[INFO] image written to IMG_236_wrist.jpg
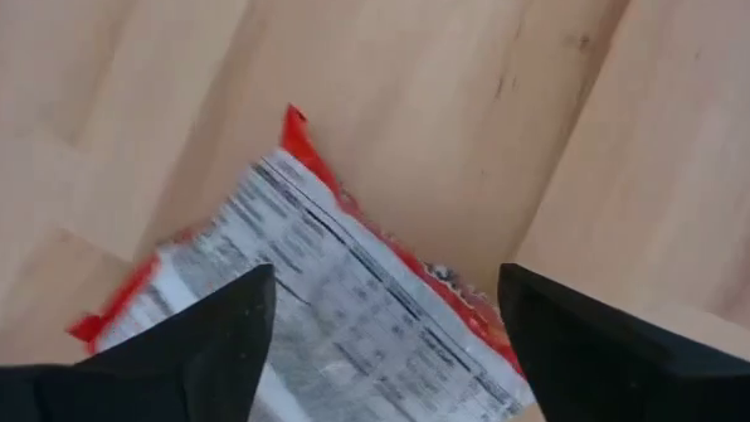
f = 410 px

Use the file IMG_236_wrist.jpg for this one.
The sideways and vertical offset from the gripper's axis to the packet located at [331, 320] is 1.9 cm to the left and 4.2 cm down.
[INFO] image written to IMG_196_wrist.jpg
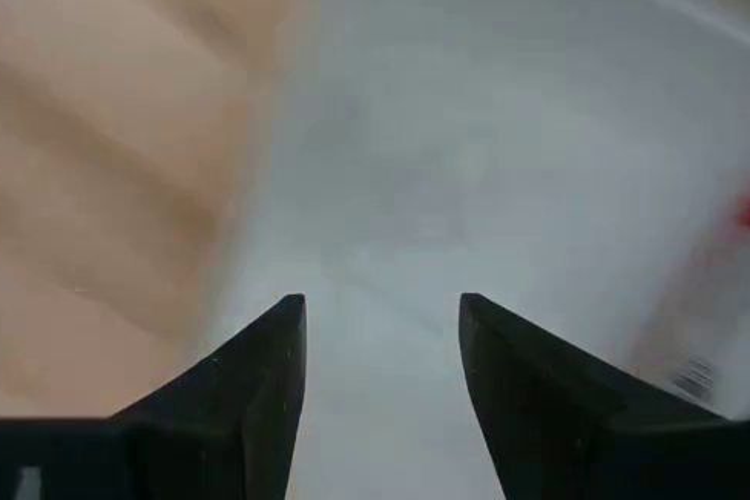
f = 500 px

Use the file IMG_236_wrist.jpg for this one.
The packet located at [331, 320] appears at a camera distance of 16.1 cm.
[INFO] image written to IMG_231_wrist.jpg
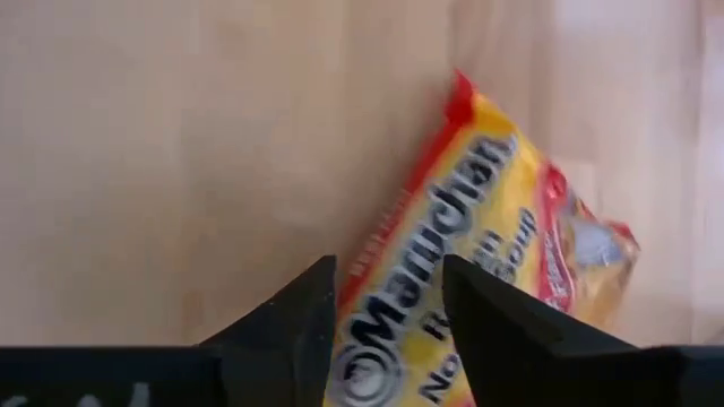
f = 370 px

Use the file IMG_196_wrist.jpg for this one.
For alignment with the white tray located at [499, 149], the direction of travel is right.
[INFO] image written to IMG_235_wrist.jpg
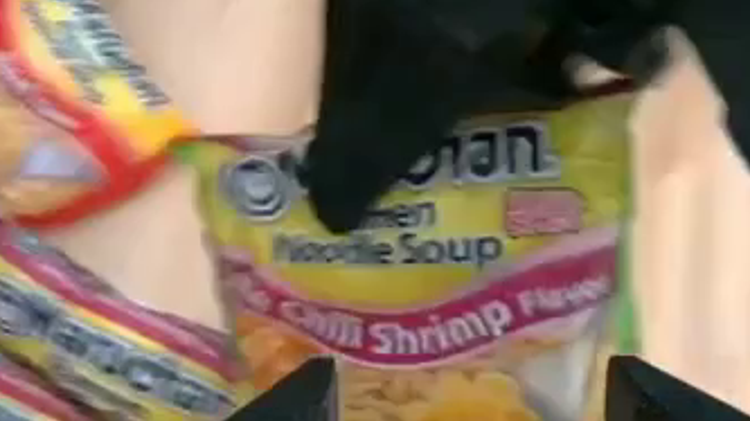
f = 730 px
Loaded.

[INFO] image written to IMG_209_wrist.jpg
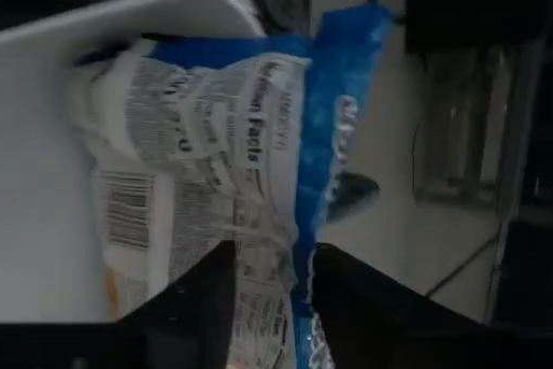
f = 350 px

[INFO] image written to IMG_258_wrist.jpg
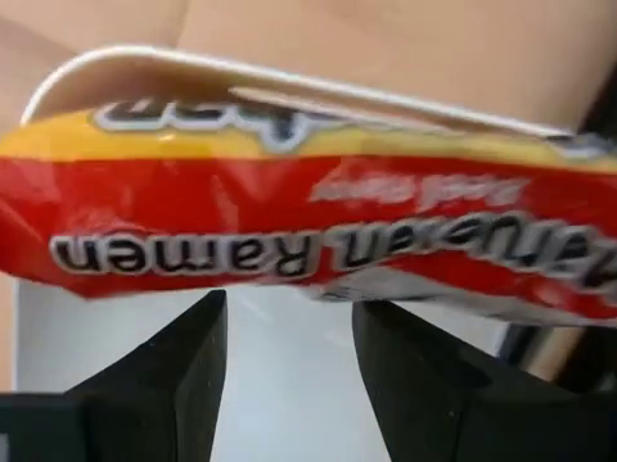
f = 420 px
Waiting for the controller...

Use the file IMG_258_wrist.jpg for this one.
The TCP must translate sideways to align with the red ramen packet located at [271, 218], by 0.8 cm to the left.
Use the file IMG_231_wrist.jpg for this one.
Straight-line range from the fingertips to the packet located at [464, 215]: 2.8 cm.
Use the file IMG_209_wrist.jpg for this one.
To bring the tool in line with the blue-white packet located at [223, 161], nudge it left.
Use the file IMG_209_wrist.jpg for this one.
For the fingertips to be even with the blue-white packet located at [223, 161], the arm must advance 0.7 cm.
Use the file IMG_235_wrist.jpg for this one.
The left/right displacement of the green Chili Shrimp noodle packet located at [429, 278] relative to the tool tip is 0.6 cm to the left.
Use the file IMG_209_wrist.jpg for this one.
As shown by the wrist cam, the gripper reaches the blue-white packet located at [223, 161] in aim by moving up.
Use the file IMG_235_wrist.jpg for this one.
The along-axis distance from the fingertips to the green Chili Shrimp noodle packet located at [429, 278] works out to 7.8 cm.
